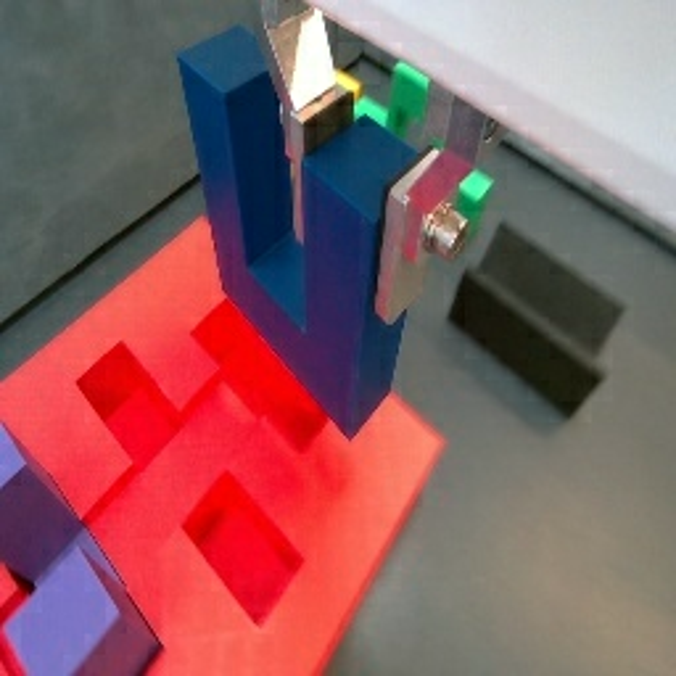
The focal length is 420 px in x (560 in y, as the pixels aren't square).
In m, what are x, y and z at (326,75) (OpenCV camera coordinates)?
(-0.001, -0.063, 0.129)

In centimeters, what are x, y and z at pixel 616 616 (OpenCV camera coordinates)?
(19.1, 13.8, 27.3)

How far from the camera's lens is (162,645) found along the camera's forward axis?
0.203 metres

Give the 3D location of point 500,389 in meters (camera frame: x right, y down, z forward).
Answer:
(0.144, 0.031, 0.348)

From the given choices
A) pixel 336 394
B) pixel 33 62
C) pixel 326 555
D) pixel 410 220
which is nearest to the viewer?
pixel 410 220

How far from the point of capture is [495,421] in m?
0.334

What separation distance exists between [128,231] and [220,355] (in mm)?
163

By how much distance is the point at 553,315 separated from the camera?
374 millimetres

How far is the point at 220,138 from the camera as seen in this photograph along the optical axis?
0.530ft

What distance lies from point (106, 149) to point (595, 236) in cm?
50.2

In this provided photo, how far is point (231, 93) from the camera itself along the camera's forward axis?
0.486ft

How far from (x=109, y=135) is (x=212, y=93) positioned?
0.290 meters

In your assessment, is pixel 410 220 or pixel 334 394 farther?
pixel 334 394

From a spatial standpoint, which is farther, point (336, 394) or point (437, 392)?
point (437, 392)

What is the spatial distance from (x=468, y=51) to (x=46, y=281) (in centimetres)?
38.8

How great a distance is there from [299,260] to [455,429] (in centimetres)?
18.9

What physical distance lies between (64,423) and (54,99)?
0.233 meters

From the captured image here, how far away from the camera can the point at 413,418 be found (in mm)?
268

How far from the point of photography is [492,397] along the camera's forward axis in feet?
1.127

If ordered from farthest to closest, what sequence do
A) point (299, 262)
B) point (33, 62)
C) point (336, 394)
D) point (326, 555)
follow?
1. point (33, 62)
2. point (326, 555)
3. point (299, 262)
4. point (336, 394)

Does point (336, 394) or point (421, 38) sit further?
point (336, 394)

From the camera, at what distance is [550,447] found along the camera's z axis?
1.072 feet

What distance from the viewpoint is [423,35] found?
7.5 centimetres
